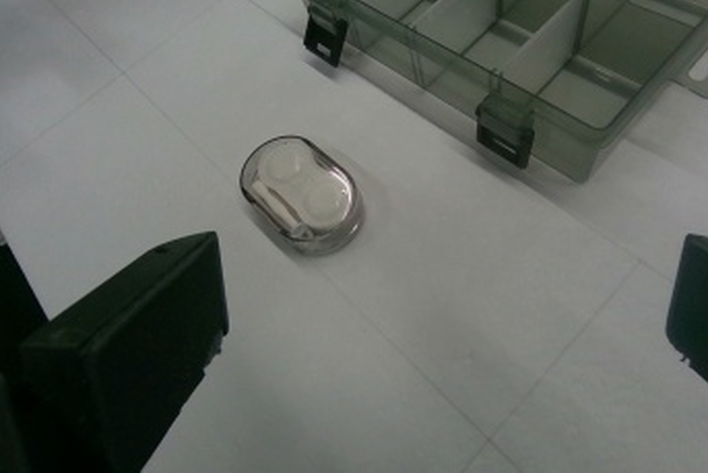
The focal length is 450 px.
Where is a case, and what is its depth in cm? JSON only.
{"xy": [302, 195], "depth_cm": 20.2}
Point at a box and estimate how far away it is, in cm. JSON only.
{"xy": [543, 60], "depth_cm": 20.5}
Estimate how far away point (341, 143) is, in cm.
23.2
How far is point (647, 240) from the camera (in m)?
0.18
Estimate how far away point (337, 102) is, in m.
0.24
